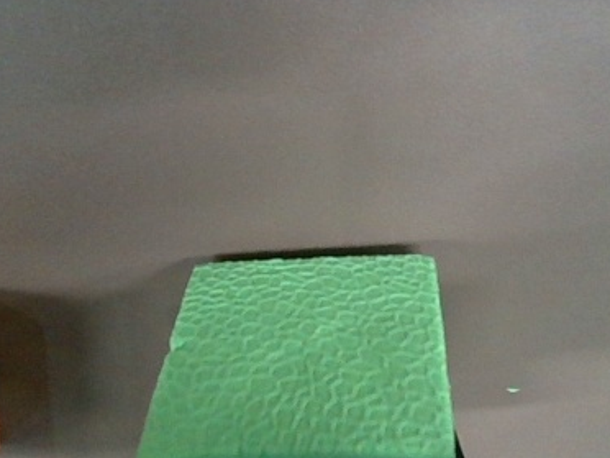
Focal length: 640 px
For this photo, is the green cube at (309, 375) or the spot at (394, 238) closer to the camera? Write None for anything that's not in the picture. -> Between the green cube at (309, 375) and the spot at (394, 238), the lens is nearest to the green cube at (309, 375).
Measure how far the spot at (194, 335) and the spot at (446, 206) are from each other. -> The 3D distance between the spot at (194, 335) and the spot at (446, 206) comes to 0.068 m.
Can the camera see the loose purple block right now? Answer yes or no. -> no
